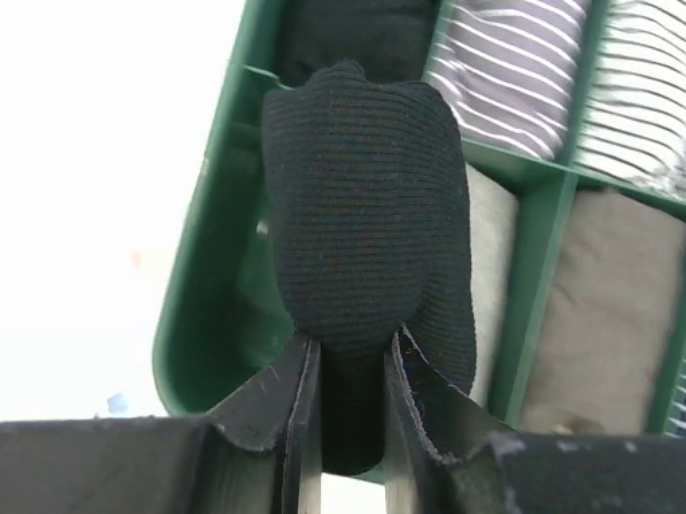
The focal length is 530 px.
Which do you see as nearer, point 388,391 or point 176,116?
point 388,391

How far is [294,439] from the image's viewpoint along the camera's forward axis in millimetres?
68

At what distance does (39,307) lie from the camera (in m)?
0.242

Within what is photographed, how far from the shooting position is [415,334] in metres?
0.122

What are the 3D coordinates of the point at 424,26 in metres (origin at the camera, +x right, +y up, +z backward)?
(0.030, 0.085, -0.194)

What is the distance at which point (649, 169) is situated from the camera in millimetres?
194

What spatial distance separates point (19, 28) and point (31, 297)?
4.59 inches

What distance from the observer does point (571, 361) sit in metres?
0.189

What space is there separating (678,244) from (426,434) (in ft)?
0.565

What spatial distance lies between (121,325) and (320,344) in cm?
15.8

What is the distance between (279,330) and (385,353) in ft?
0.433

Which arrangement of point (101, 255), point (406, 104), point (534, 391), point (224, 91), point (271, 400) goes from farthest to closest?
point (101, 255) → point (534, 391) → point (224, 91) → point (406, 104) → point (271, 400)

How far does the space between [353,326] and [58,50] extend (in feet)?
0.674

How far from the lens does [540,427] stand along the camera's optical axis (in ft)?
0.615

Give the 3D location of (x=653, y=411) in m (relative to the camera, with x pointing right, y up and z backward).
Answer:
(0.117, -0.058, -0.192)

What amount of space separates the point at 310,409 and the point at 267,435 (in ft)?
0.049

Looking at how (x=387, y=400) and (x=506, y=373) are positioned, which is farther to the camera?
(x=506, y=373)

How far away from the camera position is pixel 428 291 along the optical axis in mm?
123

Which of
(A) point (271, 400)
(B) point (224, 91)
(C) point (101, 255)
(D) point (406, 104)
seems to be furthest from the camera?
(C) point (101, 255)

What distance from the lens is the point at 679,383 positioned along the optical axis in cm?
19.2

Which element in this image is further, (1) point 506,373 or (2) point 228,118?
(1) point 506,373

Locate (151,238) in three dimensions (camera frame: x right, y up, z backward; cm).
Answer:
(-8.8, 0.9, -24.5)

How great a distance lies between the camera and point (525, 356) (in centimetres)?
18.8
